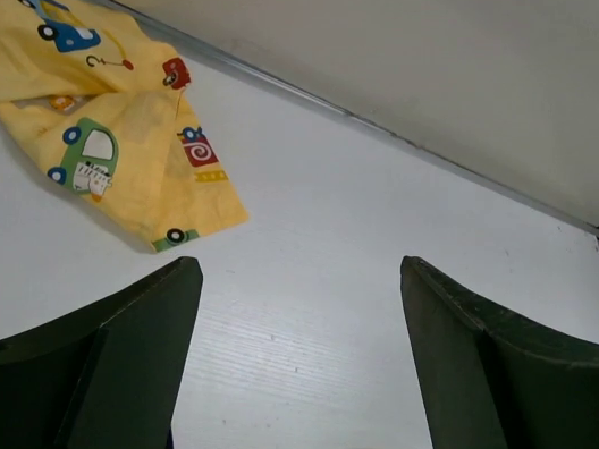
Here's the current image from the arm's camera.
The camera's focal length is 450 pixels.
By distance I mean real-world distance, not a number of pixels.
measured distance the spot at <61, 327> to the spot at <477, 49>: 61.3 cm
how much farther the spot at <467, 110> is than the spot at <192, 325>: 52.1 cm
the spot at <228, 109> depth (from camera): 56.9 cm
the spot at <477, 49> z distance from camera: 57.1 cm
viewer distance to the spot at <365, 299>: 53.4 cm
